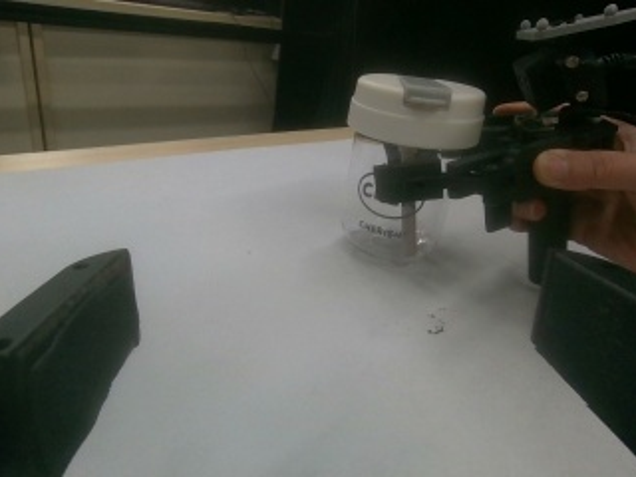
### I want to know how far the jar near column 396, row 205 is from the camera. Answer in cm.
Around 27.4 cm.

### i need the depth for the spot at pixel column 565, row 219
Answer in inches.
Somewhere near 10.7 in.

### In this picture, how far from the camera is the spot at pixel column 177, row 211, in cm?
Estimated at 32.2 cm.

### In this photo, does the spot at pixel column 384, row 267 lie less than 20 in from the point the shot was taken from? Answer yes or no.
yes

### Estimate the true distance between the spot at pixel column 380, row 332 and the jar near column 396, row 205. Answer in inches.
I'd say 3.2 in.

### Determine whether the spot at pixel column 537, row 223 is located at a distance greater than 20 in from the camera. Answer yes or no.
no

